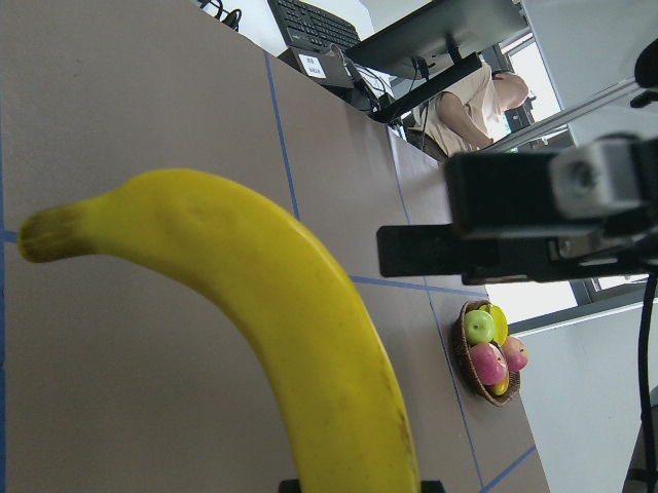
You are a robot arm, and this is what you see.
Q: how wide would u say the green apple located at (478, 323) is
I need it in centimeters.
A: roughly 6.5 centimeters
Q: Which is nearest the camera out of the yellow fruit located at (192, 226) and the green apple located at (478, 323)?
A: The yellow fruit, I think.
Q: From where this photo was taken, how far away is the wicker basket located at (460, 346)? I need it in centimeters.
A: About 98.2 centimeters.
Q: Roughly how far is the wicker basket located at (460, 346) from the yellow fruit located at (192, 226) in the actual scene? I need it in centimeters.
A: Somewhere around 91.5 centimeters.
